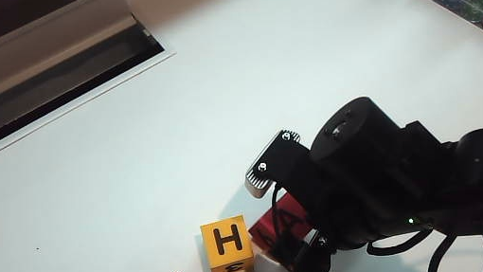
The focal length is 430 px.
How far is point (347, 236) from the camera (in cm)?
39.7
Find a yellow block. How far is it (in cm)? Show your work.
Location: (225, 238)
Endpoints: (206, 252), (249, 240)
Span in pixels = √((249 − 206)² + (252 − 240)²) = 45 px
Actual span ≈ 4.9 cm
Distance = focal length × actual span ÷ span in pixels = 430 × 4.9 ÷ 45 = 46.8 cm
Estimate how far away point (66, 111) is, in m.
0.60
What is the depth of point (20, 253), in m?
0.52
